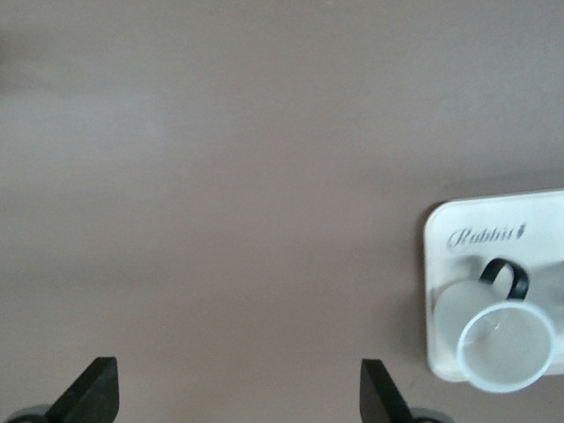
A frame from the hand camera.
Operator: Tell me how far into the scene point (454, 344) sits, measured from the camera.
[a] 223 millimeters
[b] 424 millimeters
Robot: b
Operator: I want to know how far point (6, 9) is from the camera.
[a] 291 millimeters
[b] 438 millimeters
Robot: b
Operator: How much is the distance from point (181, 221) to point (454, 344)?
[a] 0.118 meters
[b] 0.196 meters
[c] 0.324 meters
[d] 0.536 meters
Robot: c
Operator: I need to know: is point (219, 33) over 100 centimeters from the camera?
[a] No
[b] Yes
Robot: a
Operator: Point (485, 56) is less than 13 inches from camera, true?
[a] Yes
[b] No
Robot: b
